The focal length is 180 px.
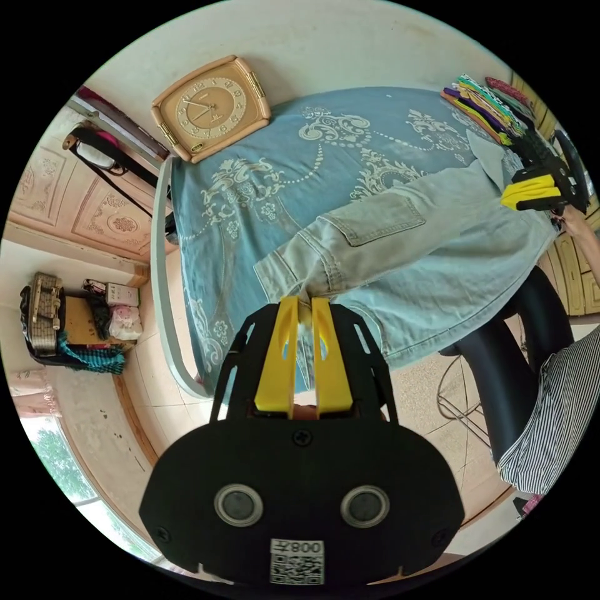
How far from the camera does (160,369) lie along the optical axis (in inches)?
54.09

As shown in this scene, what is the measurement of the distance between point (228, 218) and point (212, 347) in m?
0.413

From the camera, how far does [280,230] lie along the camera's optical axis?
47.0 cm

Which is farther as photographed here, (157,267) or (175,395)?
(175,395)

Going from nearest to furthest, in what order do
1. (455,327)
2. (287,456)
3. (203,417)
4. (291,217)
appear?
(287,456) < (455,327) < (291,217) < (203,417)

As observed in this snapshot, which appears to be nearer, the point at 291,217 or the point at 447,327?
the point at 447,327

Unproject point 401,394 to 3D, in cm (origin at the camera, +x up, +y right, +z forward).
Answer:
(-59.2, 66.1, 95.9)

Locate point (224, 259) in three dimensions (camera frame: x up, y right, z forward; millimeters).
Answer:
(138, -237, 495)

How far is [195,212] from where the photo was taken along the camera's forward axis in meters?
0.542

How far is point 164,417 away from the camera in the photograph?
133.7 cm

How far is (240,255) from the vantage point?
1.592ft

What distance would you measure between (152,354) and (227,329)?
172.5 centimetres

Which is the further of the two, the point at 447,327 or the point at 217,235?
the point at 217,235

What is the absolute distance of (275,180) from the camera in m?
0.495

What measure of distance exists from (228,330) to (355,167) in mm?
635

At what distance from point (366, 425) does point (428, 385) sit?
4.276 ft

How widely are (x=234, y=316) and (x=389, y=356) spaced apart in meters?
0.411

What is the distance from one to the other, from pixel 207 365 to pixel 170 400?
5.219ft

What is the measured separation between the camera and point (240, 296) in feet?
1.543

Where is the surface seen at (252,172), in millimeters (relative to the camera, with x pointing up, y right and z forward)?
(477, -178, 510)

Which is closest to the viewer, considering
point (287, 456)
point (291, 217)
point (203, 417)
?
point (287, 456)

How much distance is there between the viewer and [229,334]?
1.523ft

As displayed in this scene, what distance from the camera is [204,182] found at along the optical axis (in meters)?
0.557
